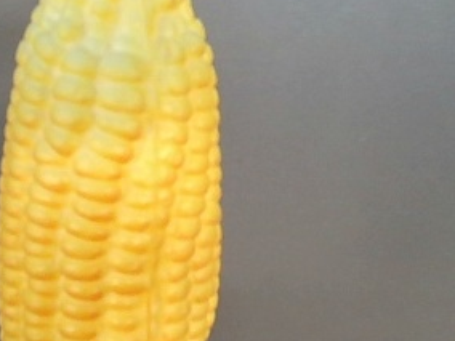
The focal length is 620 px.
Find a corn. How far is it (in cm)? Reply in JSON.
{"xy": [109, 218], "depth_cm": 10.2}
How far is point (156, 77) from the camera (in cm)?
10.0
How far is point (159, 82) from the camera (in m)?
0.100
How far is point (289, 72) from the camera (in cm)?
38.6
